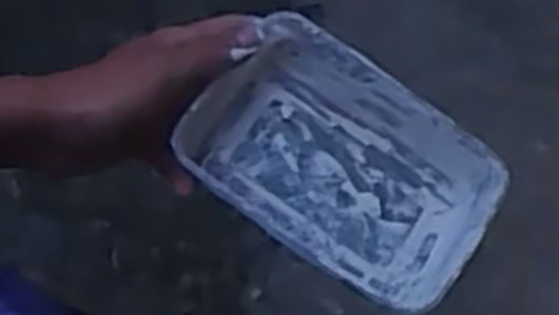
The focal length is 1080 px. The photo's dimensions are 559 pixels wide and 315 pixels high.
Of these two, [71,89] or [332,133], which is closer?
[71,89]

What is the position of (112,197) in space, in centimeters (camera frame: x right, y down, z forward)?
(-25.9, 6.1, 169.4)

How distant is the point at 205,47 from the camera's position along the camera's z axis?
0.58 metres

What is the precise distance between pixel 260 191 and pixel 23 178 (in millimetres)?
1142

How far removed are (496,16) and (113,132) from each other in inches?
48.32

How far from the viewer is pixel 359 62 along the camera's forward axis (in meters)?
0.62

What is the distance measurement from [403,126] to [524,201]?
1.04m

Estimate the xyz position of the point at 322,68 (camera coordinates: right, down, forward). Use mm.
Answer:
(25, -52, 628)

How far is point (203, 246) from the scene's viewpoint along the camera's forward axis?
5.262 ft

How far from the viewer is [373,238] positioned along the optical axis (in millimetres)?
617

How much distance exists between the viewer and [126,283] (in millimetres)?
1588

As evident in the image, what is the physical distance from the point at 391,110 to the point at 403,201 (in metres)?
0.05

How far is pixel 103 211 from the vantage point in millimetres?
1678

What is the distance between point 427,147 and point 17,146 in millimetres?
236

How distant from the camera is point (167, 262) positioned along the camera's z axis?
5.252 feet

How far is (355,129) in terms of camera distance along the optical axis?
64.3 centimetres

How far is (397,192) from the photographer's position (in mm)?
631

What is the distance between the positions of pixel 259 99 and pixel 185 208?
104.5 cm

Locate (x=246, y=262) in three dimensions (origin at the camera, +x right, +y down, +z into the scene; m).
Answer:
(-0.048, 0.152, 1.575)
